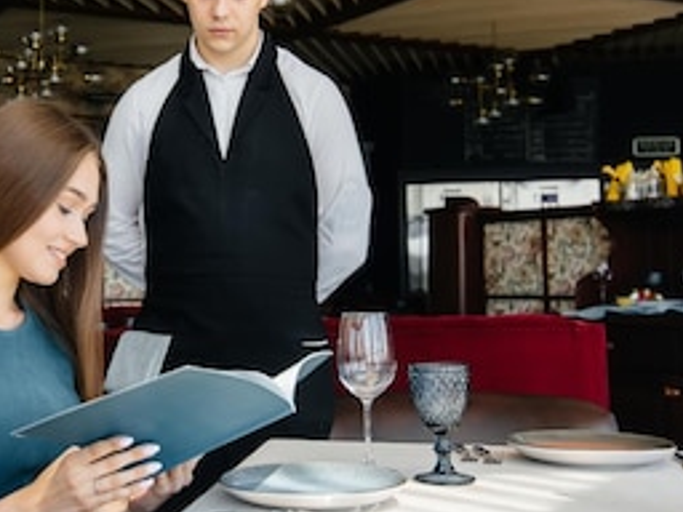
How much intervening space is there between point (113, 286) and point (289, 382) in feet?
16.3

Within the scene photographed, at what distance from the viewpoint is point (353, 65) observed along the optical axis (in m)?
12.5

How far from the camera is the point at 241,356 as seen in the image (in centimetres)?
225

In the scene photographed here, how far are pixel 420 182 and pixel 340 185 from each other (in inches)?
402

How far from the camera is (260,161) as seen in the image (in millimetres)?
2306

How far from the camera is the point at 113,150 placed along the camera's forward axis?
2.41 metres

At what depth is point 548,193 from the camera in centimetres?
1272

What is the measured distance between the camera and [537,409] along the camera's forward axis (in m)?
2.44

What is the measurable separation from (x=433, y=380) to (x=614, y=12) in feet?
31.7

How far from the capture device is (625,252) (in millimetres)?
6480

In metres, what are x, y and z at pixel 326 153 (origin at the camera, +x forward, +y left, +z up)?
(2.42, 0.03, 0.21)

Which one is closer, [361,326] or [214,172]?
[361,326]

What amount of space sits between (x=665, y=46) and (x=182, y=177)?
35.5 ft

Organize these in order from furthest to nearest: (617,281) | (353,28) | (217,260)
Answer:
(353,28)
(617,281)
(217,260)

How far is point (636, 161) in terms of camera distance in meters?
12.4

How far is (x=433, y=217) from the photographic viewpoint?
6.96 m

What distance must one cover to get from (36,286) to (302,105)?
91cm

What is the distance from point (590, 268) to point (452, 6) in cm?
419

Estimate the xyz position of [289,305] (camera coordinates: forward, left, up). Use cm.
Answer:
(230, 10, -10)

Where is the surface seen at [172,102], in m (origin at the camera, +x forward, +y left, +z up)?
(2.35, 0.35, 0.31)

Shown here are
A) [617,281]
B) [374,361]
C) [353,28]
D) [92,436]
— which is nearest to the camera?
[92,436]

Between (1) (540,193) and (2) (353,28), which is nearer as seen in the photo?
(2) (353,28)
